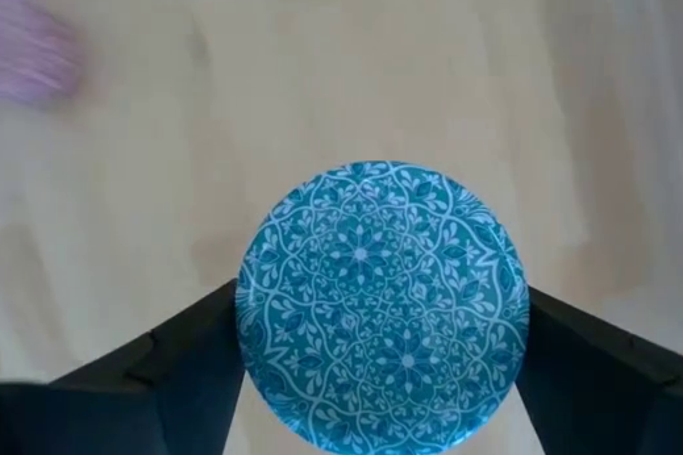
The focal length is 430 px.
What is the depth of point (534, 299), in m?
0.093
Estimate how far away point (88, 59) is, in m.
0.274
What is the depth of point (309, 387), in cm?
8.3
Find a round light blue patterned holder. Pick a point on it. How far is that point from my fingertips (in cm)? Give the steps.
Where the fingertips would meet: at (380, 301), depth ≈ 10.9 cm
Round light blue patterned holder: at (383, 292), depth ≈ 8.3 cm
Ahead = object depth − fingertip depth = 8.3 − 10.9 = -2.6 cm
Right of the fingertips ≈ -0.2 cm
Down from the fingertips ≈ -0.6 cm
Straight-line distance = √(ahead² + right² + down²) = √((-2.6)² + (-0.2)² + (-0.6)²) = 2.7 cm
